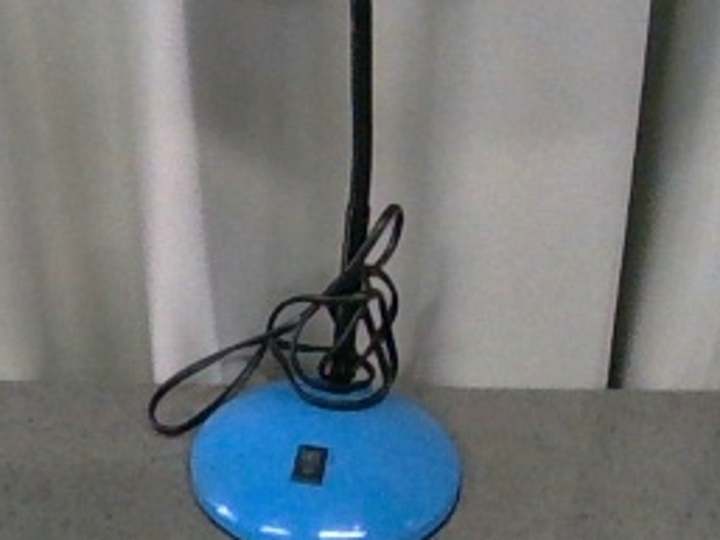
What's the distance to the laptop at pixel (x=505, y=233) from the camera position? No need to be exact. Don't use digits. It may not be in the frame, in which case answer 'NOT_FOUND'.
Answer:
NOT_FOUND
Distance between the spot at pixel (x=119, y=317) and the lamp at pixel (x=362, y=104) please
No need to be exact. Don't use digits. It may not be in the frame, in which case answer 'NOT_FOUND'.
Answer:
two hundred twenty-seven millimetres
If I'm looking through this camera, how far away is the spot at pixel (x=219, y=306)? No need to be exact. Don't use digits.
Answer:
six hundred twenty-five millimetres
